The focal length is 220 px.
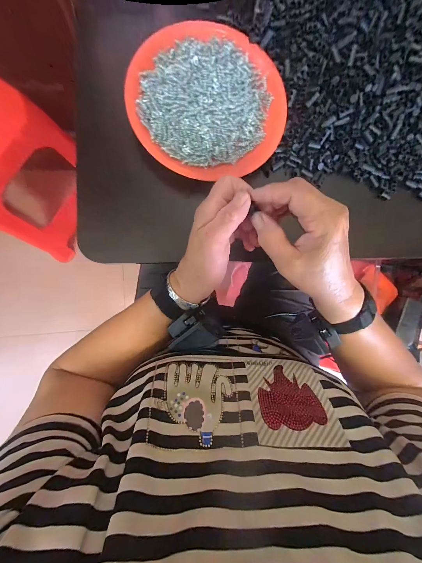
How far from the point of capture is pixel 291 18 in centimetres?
26.8

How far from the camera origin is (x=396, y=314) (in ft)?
1.961

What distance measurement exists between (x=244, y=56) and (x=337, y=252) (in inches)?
11.08

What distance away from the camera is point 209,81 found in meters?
0.277

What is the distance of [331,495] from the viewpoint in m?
0.151

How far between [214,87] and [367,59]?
191 millimetres

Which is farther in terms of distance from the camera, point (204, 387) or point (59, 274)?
point (59, 274)

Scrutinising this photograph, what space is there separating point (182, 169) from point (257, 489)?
1.024ft

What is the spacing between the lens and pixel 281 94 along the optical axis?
28.9 centimetres

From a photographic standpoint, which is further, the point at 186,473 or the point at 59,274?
the point at 59,274

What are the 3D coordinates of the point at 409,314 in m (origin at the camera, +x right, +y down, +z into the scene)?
(0.517, 0.087, 0.585)

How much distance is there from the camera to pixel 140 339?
27.0cm

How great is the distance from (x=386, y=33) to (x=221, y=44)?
0.654ft

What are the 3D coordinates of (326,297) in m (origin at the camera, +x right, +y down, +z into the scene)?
(0.114, 0.016, 0.222)

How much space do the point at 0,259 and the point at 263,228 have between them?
1266 mm

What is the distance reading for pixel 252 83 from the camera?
292 mm

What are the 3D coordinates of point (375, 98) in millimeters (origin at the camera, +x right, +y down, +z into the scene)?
(211, -235, 289)

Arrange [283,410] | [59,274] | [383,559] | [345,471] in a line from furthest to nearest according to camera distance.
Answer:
[59,274]
[283,410]
[345,471]
[383,559]

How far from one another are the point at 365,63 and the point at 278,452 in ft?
1.432

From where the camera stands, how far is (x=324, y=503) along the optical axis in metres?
0.148

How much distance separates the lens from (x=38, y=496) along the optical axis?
0.136 m

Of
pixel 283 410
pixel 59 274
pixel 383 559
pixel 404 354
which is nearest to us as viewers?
pixel 383 559

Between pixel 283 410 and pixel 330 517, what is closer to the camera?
pixel 330 517
